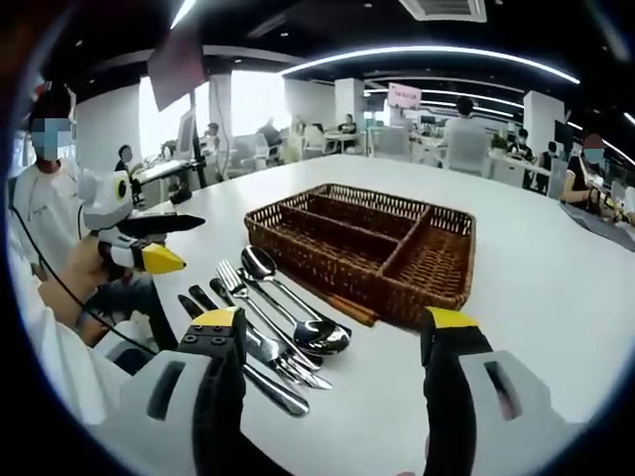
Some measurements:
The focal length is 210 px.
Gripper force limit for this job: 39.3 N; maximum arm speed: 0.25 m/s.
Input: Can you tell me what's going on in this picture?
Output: A gripper is held over a white table with a brown woven divided basket and a pile of metal cutlery, in a busy office with people in the background.
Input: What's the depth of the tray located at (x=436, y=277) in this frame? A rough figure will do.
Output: ~256 mm
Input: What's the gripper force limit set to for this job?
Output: The gripper force limit is 39.3 N.
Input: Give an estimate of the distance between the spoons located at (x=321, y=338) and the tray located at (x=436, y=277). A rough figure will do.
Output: ~180 mm
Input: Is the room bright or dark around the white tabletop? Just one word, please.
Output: Bright
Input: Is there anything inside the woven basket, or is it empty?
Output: It looks empty
